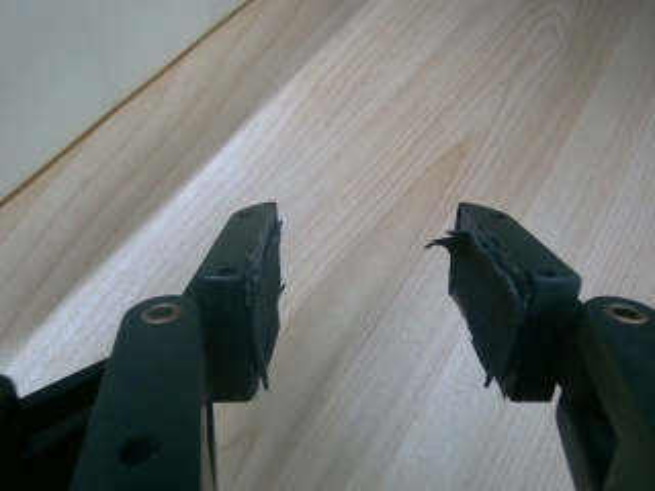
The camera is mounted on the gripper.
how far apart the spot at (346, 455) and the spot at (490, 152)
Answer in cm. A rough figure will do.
around 14 cm
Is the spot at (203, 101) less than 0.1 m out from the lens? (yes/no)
no
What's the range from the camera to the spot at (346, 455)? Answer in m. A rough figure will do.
around 0.14 m
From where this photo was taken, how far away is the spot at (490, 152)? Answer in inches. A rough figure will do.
around 8 in
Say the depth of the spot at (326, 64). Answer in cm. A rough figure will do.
around 21 cm
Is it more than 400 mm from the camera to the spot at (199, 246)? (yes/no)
no
